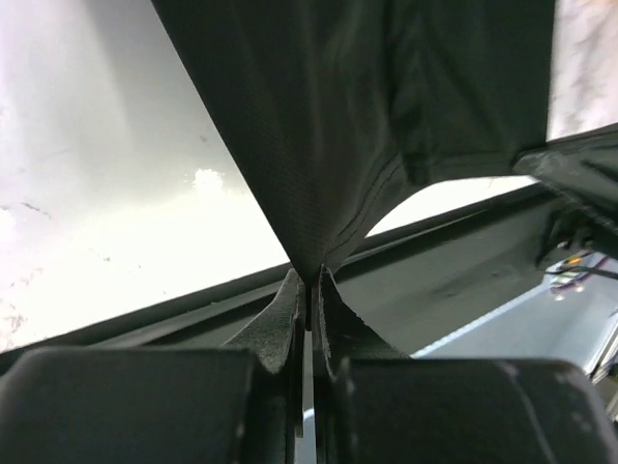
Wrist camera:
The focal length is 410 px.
In the real scene, the point at (x=91, y=255) and the point at (x=489, y=64) are separated by 23.5 cm, point to point.
In the real scene, the point at (x=224, y=300) and the point at (x=70, y=104) are separated by 12.4 cm, point to point.
In the real scene, the point at (x=36, y=232) and the point at (x=153, y=227) are separated by 4.4 cm, point to point.
The point at (x=224, y=300) appears at a camera distance of 22.8 cm.
In camera coordinates, the point at (x=91, y=255) has a depth of 17.5 cm.
Of the point at (x=569, y=309) and the point at (x=36, y=232), the camera is closer to the point at (x=36, y=232).
